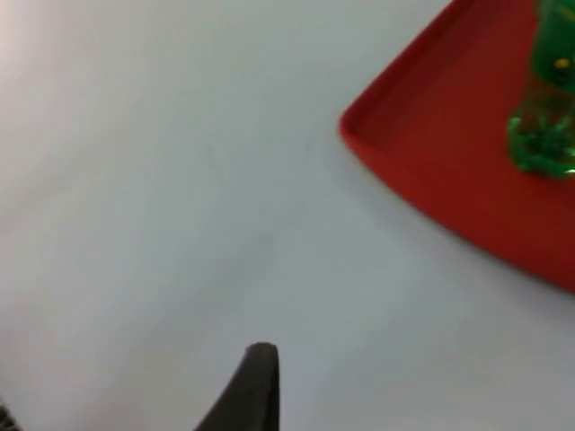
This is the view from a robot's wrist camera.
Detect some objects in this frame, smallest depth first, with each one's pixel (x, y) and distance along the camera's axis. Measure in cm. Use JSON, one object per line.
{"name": "green plastic bottle", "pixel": [542, 129], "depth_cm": 37.9}
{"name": "red tray", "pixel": [432, 126], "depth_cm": 44.4}

